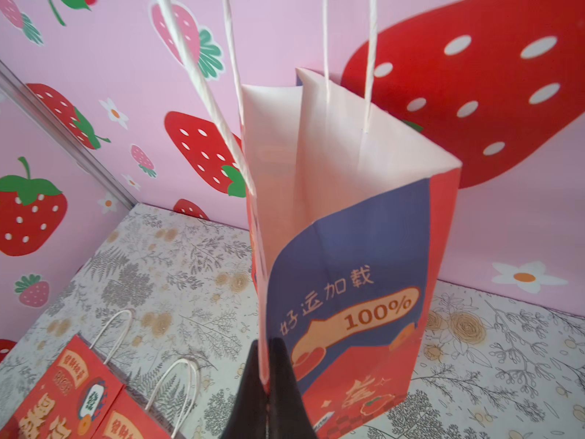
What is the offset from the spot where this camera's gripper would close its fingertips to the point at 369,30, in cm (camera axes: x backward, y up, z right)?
(-10.5, 18.9, 7.0)

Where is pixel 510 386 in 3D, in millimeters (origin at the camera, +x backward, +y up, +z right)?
(-314, -179, 247)

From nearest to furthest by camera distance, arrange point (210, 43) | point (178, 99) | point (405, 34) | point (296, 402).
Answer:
1. point (296, 402)
2. point (405, 34)
3. point (210, 43)
4. point (178, 99)

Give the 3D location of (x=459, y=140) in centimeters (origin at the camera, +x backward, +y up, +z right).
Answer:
(-23.9, 6.7, 14.9)

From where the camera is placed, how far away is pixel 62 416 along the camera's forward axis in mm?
398

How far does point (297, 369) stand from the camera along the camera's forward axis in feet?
0.34

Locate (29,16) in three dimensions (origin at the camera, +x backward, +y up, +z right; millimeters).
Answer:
(-336, 295, -411)

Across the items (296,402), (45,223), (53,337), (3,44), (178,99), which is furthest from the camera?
(45,223)

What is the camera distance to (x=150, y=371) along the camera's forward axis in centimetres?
41.5

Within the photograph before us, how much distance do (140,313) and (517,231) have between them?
0.62m

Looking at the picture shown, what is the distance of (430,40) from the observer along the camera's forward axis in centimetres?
19.2

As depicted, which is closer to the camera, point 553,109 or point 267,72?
point 553,109

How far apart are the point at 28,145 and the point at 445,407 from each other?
0.93m

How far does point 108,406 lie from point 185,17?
21.72 inches

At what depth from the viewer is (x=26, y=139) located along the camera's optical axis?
522 mm

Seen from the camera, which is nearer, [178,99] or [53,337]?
[178,99]

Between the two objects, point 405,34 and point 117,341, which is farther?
point 117,341

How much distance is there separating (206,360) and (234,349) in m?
0.05

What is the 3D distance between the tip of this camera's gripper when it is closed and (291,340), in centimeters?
1.1

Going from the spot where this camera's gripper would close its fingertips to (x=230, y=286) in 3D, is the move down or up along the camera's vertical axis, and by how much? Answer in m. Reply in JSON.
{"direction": "down", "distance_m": 0.074}

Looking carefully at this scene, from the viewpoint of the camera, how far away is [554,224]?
0.869 feet

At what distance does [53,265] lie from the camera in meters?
0.61

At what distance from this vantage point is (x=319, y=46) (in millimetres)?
222

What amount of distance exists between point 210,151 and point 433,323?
0.41 metres

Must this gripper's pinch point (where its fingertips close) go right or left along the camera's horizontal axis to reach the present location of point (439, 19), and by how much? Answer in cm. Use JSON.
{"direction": "right", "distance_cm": 11.1}

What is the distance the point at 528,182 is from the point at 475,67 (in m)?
0.12

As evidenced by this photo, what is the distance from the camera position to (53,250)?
0.60 m
